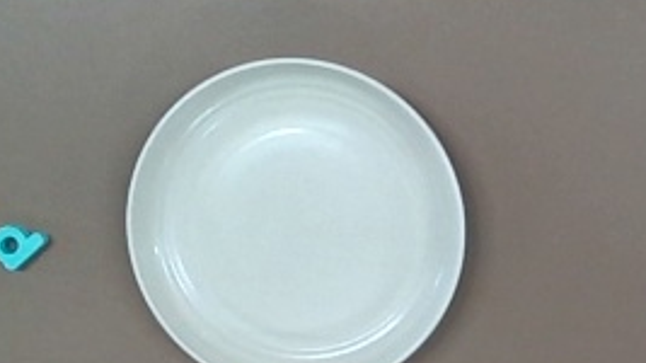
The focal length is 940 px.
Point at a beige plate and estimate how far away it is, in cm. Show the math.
Location: (296, 226)
Edge pixels: (127, 227), (465, 227)
Span in pixels = 465 - 127 = 338 px
Real span: about 19.9 cm
Distance from the camera = focal length * real span / span in pixels = 940 * 19.9 / 338 = 55.3 cm
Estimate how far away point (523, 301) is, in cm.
57.9
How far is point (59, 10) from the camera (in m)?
0.55
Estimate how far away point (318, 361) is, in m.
0.58
